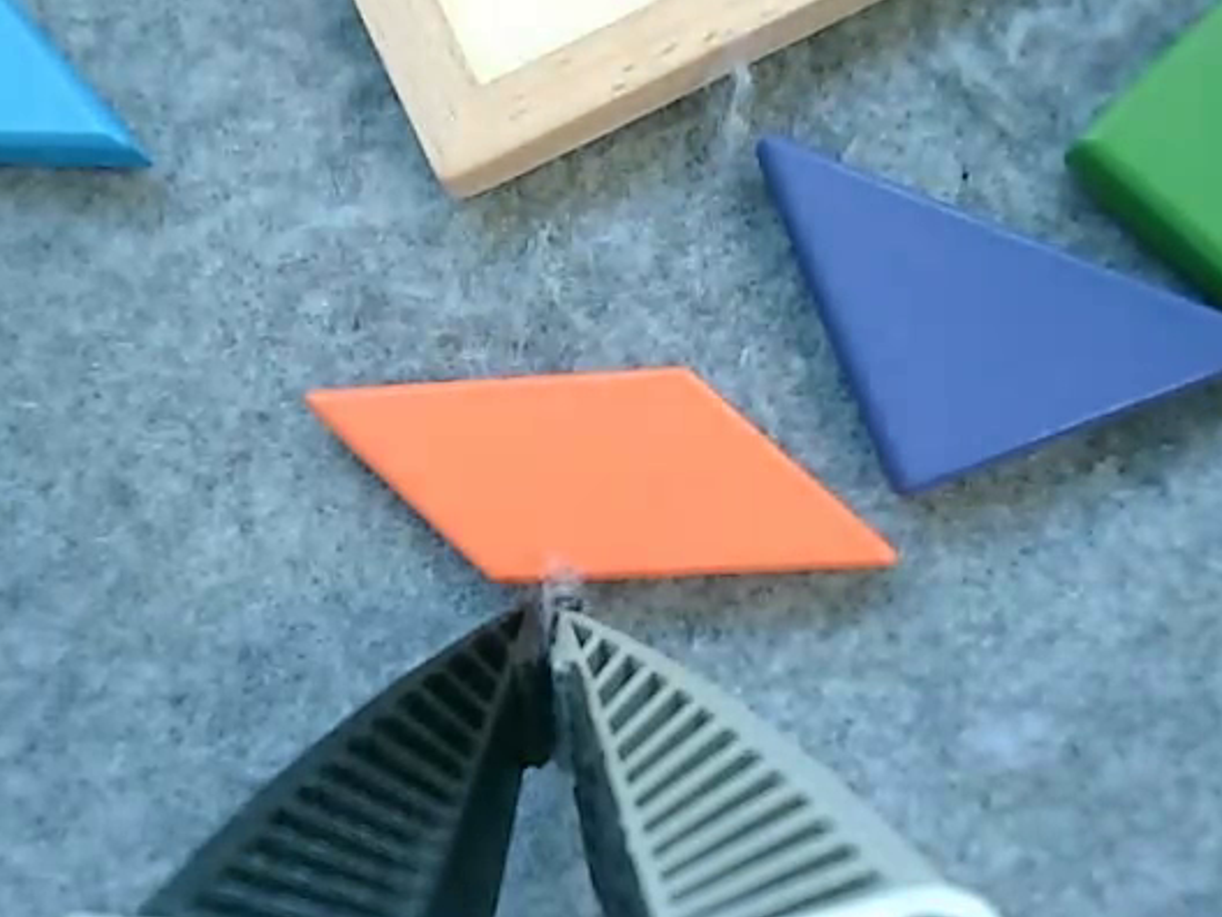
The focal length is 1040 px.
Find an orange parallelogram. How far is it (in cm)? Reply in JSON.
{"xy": [600, 473], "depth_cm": 12.6}
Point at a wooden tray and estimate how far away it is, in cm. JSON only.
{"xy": [635, 61], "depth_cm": 12.8}
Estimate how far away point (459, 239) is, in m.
0.139
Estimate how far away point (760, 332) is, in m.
0.134
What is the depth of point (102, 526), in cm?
14.1
